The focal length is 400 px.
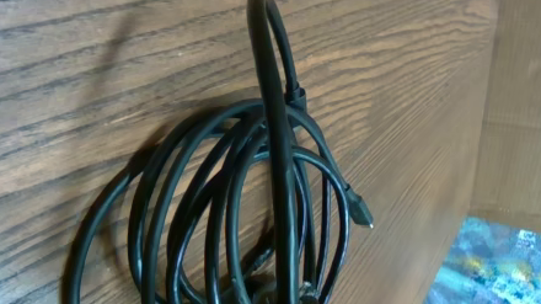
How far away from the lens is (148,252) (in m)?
0.138

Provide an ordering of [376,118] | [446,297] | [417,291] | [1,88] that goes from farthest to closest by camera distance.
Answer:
[446,297], [417,291], [376,118], [1,88]

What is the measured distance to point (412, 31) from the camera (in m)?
0.342

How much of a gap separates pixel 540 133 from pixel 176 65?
2.503ft

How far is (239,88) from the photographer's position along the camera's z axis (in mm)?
177

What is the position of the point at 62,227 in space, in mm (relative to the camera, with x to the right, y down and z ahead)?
(-63, 23, 124)

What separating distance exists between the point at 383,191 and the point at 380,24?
0.480ft

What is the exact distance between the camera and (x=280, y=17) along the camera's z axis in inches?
6.87

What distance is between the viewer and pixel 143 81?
138mm

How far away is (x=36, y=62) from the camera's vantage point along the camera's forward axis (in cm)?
11.1

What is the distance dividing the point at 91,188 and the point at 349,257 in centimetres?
23.7

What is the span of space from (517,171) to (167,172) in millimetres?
789

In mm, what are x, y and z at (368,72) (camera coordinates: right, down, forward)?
(70, -57, 284)

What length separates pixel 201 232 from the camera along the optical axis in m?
0.169

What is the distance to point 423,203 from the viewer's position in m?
0.483

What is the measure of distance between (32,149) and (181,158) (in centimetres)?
4.7

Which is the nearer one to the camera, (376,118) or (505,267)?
(376,118)

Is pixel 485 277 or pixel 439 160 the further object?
pixel 485 277

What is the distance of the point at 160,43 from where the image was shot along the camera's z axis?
14.1cm

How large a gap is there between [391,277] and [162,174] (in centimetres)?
35.6

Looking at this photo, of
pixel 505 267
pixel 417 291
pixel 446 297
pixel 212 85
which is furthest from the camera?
pixel 446 297

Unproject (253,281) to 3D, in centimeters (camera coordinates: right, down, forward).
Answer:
(-0.8, 6.8, 20.7)

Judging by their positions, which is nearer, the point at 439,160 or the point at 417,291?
the point at 439,160
